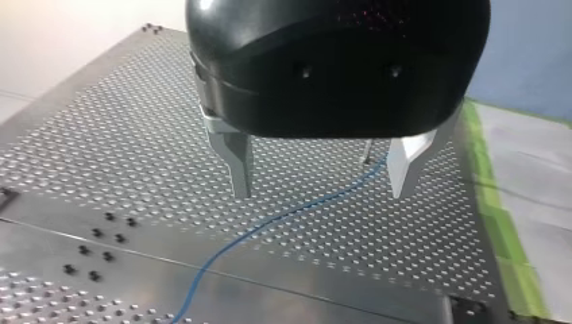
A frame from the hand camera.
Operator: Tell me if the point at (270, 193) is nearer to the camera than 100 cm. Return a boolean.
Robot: true
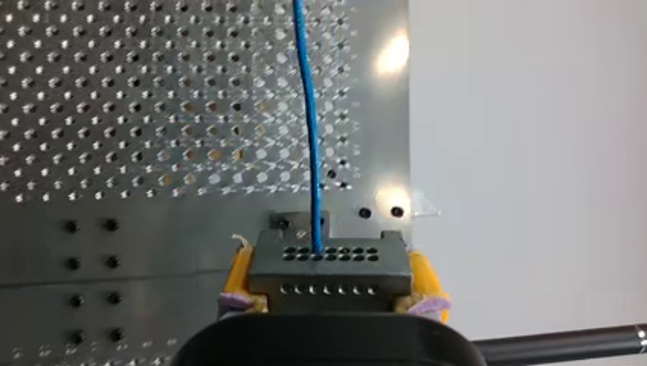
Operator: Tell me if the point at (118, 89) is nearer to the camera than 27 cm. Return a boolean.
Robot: false
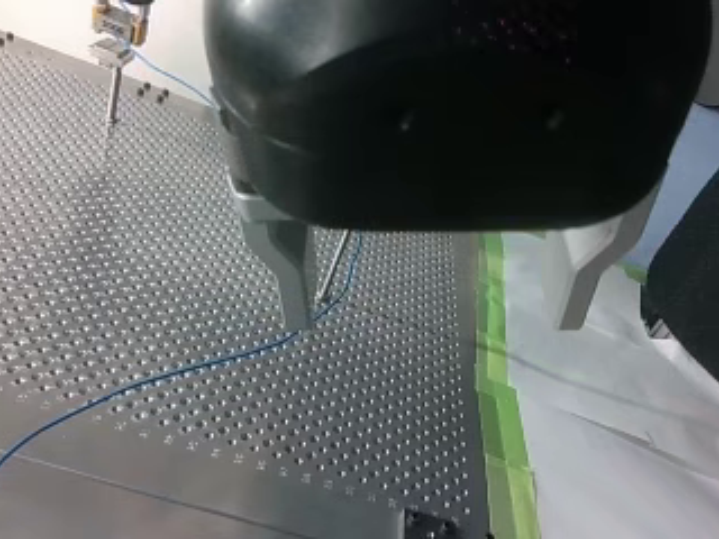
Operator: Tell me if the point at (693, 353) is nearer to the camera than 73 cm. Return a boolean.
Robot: false
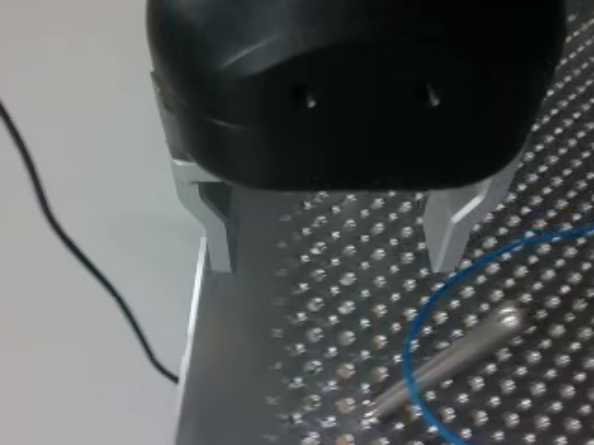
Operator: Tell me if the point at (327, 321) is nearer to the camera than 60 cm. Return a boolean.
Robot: true
